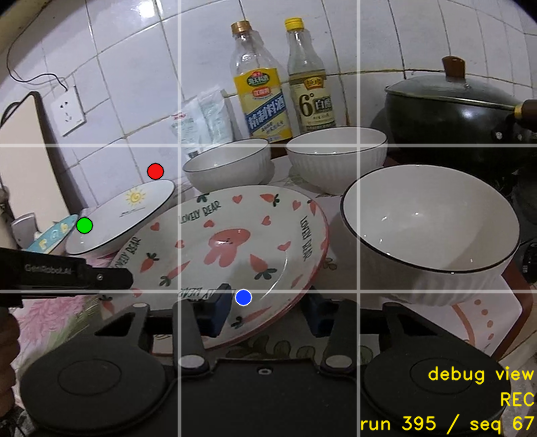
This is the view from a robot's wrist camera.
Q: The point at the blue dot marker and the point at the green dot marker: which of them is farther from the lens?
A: The point at the green dot marker.
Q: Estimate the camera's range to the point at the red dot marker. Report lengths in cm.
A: 49.3 cm.
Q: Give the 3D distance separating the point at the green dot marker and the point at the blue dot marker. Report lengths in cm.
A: 35.4 cm.
